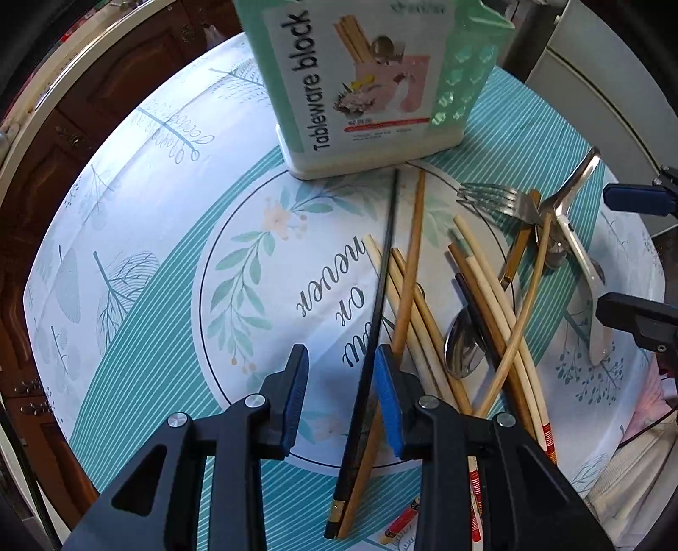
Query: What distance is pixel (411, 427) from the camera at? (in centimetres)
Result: About 7.3 centimetres.
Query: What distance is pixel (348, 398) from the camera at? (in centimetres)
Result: About 13.2 centimetres.
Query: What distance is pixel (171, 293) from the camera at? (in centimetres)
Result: About 14.7 centimetres.
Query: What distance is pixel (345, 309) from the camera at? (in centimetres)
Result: About 14.0 centimetres.
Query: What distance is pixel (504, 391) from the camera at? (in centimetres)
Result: About 12.7 centimetres.
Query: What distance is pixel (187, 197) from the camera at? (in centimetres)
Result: About 15.8 centimetres.
